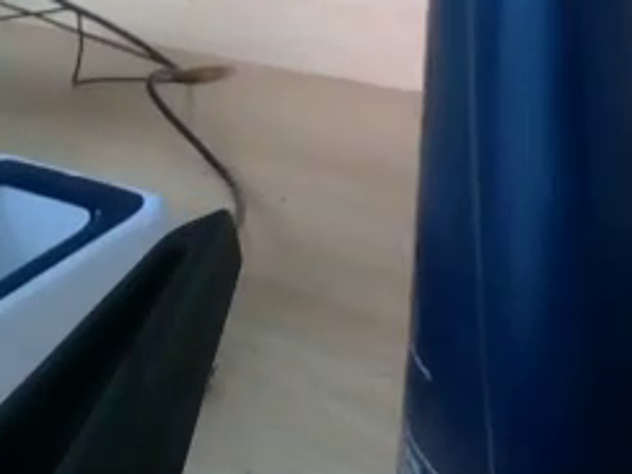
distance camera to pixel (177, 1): 698mm.
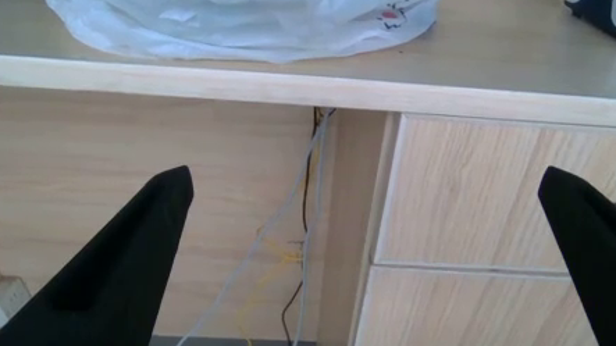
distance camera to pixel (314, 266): 1009mm.
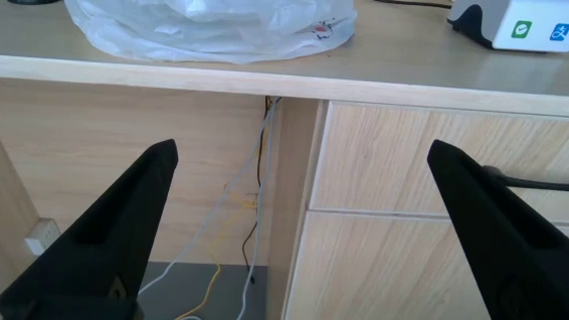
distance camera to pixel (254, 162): 919mm.
